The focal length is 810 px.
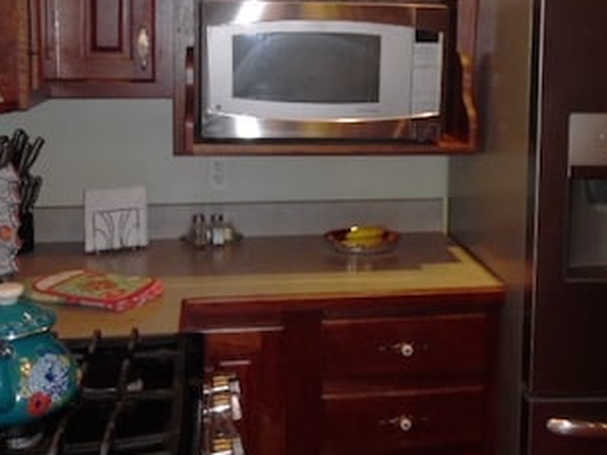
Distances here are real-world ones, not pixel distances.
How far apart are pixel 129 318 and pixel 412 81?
3.06 feet

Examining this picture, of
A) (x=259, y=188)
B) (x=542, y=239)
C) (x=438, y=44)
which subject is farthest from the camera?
(x=259, y=188)

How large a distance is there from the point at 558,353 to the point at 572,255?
0.23 metres

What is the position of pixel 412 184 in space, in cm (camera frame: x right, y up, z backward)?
(35, 14, -259)

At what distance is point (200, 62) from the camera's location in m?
2.06

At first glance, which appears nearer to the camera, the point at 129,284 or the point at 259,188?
the point at 129,284

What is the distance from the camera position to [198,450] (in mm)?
1203

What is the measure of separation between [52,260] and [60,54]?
57cm

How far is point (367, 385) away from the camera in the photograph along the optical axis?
207 cm

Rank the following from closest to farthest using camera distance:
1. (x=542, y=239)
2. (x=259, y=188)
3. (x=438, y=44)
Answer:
(x=542, y=239) < (x=438, y=44) < (x=259, y=188)

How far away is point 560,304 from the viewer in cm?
181

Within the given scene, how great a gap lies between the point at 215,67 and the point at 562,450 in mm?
1235

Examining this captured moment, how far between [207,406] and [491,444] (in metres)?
1.02

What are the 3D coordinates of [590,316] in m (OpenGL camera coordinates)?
(0.65, -0.20, -1.81)

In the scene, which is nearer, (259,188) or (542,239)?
(542,239)

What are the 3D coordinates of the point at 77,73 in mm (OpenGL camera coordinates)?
(-587, 404, -2133)

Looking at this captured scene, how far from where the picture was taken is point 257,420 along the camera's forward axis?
205 centimetres

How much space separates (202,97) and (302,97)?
10.2 inches

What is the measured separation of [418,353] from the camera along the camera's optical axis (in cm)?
206

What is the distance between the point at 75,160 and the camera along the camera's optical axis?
2472 mm

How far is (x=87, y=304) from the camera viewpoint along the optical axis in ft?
6.24

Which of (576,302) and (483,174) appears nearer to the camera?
(576,302)

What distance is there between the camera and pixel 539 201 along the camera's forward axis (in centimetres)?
177
